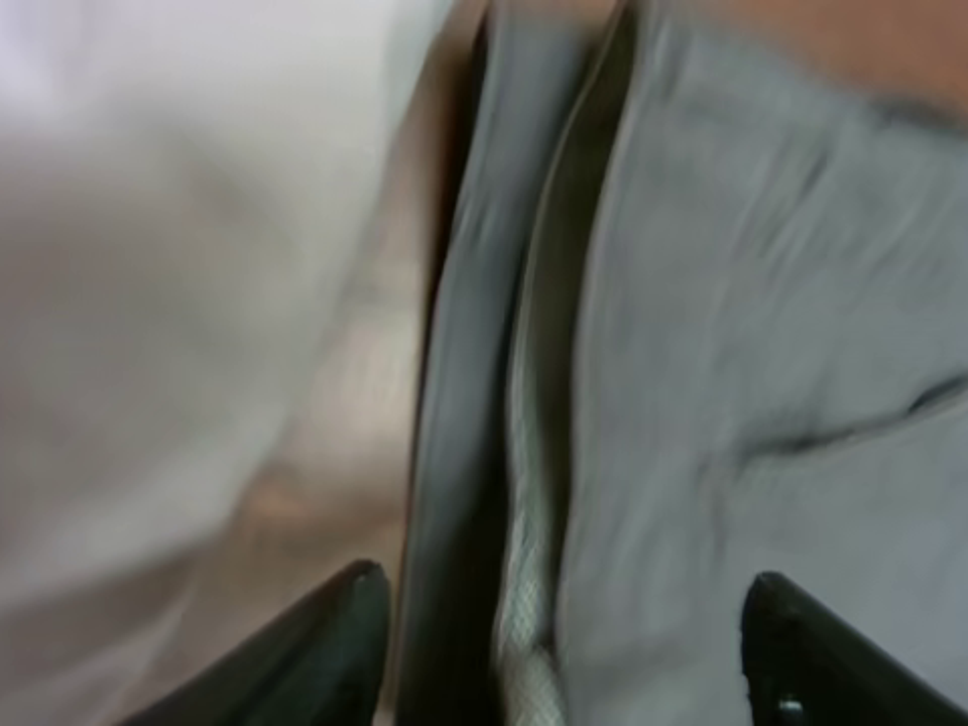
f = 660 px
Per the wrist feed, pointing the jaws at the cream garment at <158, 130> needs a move up.
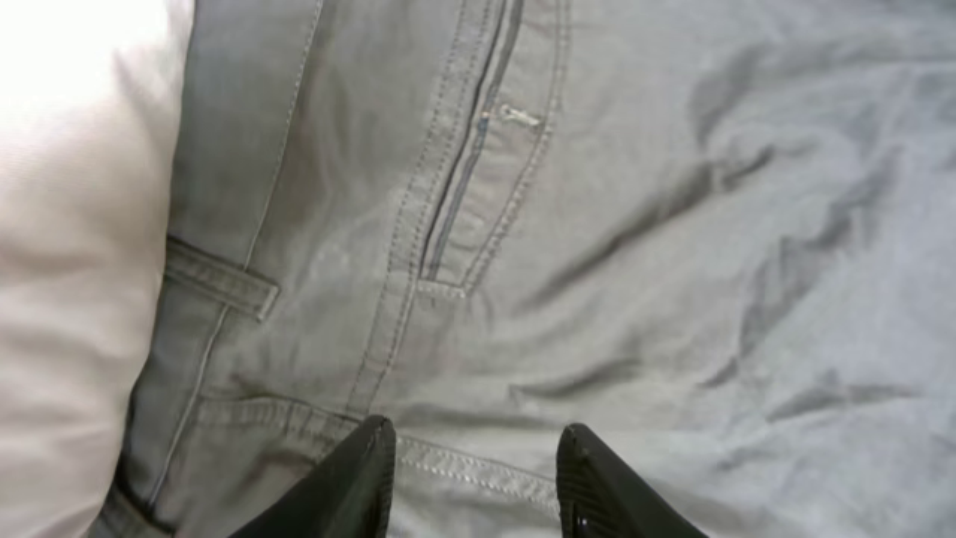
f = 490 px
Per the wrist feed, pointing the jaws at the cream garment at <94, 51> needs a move up.
